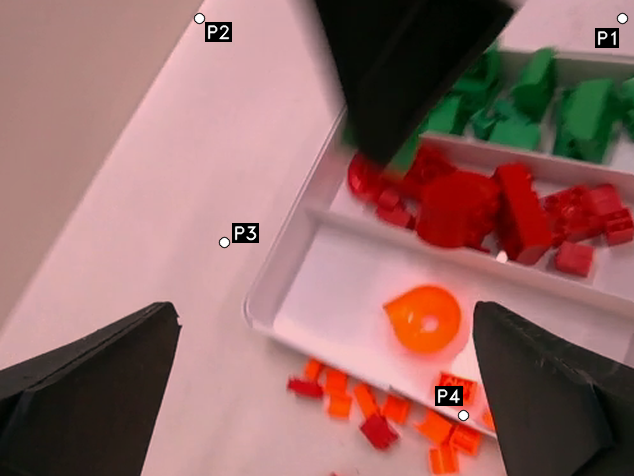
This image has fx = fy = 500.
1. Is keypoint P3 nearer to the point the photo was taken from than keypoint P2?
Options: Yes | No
Yes
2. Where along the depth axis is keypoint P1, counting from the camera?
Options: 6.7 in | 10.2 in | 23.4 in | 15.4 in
15.4 in
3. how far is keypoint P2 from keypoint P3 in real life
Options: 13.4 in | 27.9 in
13.4 in
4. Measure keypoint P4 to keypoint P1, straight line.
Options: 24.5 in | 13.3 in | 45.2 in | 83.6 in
13.3 in
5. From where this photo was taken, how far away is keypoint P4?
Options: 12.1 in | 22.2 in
12.1 in
